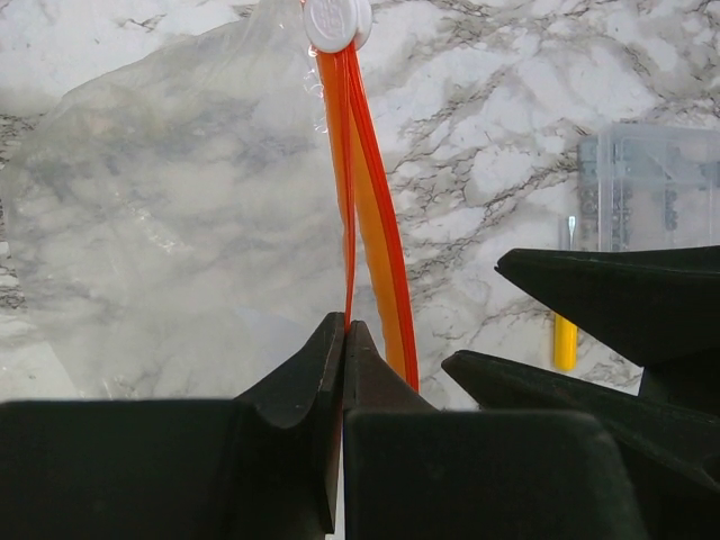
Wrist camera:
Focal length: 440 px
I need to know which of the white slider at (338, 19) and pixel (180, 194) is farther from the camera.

Pixel (180, 194).

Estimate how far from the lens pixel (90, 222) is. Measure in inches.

12.7 inches.

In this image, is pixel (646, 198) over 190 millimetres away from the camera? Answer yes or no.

Yes.

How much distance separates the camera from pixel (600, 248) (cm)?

42.0 centimetres.

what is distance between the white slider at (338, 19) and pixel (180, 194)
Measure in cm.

26.4 centimetres.

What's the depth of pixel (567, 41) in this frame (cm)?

42.4 centimetres.

